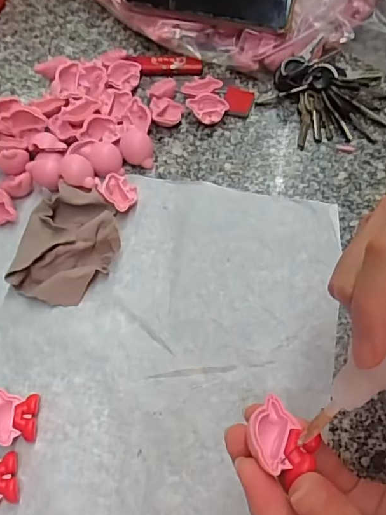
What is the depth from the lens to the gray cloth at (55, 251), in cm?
35.5
